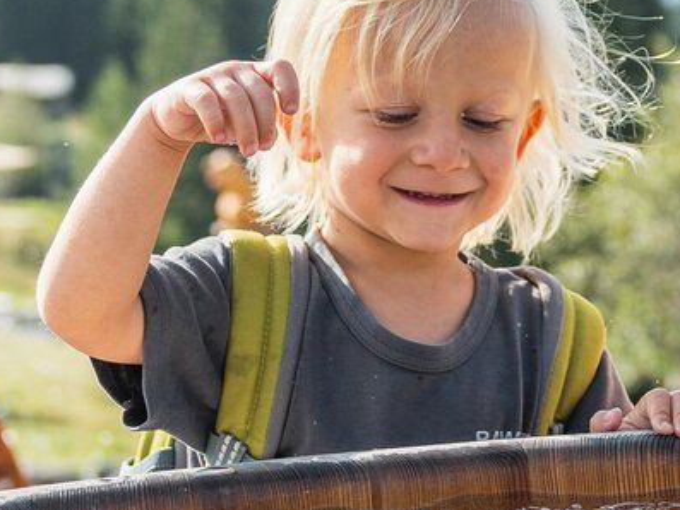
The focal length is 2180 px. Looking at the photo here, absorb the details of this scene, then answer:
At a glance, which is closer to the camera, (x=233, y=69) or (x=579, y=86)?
(x=233, y=69)

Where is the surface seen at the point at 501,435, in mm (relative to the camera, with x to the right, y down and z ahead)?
(258, 288, 3508)

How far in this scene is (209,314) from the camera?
3.41 metres

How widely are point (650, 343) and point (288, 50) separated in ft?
129

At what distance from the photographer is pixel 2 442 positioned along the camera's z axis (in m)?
7.91

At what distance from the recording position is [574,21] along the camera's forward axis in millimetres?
3801

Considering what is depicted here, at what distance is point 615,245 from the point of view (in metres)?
42.9

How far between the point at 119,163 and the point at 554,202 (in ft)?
3.65

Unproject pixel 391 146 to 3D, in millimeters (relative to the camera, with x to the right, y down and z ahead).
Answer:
(81, -168, 3396)

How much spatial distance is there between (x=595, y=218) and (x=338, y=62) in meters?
40.7

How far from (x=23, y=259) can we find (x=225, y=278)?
71.6 m

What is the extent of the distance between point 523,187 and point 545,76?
0.30 metres

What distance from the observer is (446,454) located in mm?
2736

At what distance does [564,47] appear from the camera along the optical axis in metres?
3.61

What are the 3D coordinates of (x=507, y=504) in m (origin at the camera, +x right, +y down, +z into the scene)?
(0.21, 0.31, 2.74)

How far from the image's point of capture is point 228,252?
345 centimetres

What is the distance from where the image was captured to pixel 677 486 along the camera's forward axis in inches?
112

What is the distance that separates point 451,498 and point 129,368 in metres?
0.84

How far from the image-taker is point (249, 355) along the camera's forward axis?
11.2 ft
